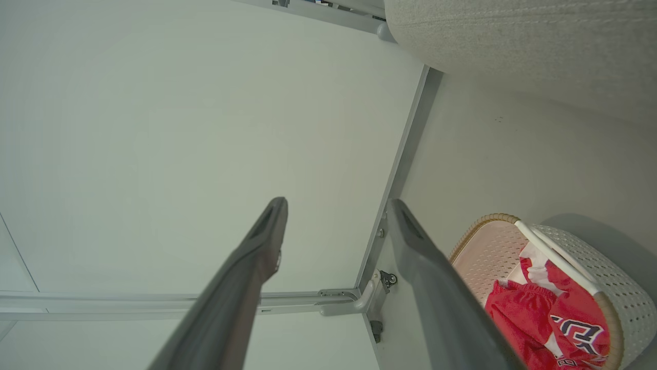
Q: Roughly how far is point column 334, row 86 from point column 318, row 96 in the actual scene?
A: 4.9cm
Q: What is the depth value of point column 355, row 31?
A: 60.3cm
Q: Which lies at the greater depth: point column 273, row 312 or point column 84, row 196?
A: point column 273, row 312
